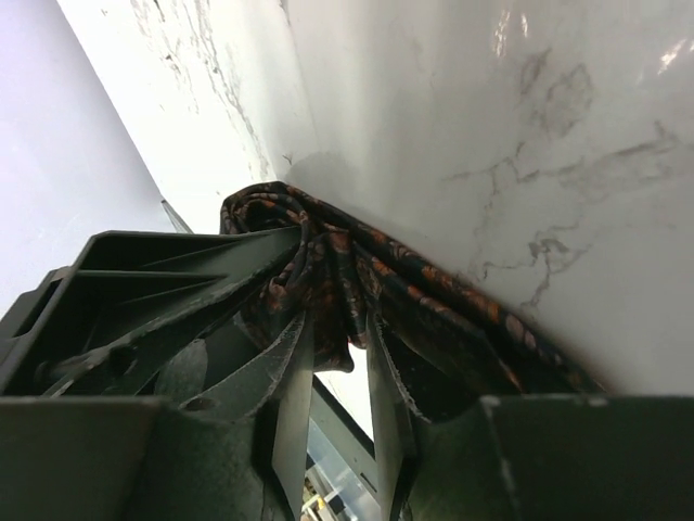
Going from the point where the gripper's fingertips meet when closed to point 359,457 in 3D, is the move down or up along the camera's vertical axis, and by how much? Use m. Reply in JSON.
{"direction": "down", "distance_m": 0.157}

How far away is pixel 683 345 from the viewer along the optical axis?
6.9 centimetres

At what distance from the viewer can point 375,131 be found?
11.0cm

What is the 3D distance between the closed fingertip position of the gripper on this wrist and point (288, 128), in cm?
7.1

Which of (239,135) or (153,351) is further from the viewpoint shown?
(239,135)

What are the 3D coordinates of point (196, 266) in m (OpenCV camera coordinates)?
(-0.056, 0.002, 0.160)

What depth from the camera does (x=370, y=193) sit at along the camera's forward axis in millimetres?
129

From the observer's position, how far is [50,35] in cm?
56.5

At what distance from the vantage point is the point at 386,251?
5.19 inches

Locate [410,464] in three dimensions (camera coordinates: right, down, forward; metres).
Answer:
(0.010, 0.031, 0.064)

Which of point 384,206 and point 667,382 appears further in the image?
point 384,206

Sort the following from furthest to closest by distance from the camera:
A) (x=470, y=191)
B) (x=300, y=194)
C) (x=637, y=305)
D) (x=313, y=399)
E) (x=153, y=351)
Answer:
(x=313, y=399) → (x=300, y=194) → (x=153, y=351) → (x=470, y=191) → (x=637, y=305)

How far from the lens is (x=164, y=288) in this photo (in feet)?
0.486

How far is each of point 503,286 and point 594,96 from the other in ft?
0.160

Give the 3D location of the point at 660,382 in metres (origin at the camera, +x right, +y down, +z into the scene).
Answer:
(0.058, 0.022, 0.077)

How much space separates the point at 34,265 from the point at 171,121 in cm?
53.4

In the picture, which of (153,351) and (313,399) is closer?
(153,351)

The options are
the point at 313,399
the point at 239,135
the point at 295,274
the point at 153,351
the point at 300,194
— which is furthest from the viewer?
the point at 313,399

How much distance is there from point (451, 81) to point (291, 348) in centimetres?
6.9

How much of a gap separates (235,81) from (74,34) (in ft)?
1.880

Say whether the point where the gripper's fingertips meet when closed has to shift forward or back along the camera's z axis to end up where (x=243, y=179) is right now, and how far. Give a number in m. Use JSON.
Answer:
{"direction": "forward", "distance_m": 0.089}

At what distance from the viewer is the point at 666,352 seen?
0.072 meters

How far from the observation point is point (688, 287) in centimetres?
6.4

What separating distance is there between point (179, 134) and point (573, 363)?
1.034 feet

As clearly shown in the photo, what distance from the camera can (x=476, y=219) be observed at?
9.6 centimetres

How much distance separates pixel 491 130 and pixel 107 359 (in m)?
0.109

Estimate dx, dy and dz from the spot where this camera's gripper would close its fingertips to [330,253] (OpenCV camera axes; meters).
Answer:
(-0.003, -0.024, 0.001)
